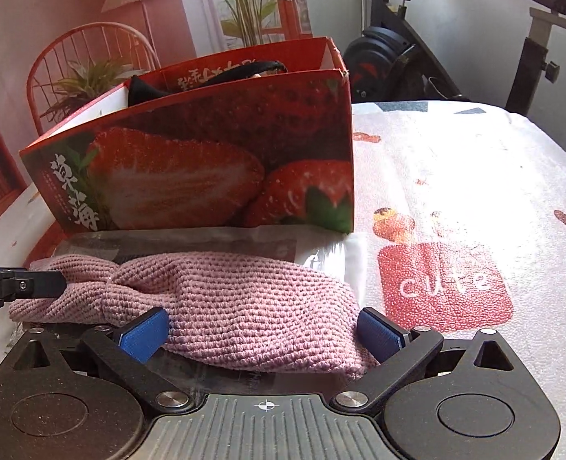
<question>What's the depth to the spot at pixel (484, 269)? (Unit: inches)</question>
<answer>7.5</answer>
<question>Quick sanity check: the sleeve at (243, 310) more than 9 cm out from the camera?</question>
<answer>Yes</answer>
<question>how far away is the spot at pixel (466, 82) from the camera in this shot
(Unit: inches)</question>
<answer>36.6</answer>
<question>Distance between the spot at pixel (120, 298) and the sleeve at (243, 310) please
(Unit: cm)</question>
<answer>7.4</answer>
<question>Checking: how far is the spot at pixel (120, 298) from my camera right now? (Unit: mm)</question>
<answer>149</answer>
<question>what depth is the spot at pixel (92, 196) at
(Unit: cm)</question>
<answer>24.0</answer>
